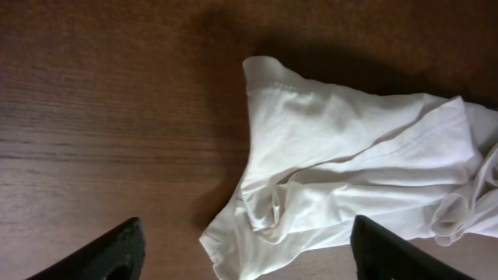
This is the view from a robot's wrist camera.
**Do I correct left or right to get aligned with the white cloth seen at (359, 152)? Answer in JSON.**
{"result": "right"}

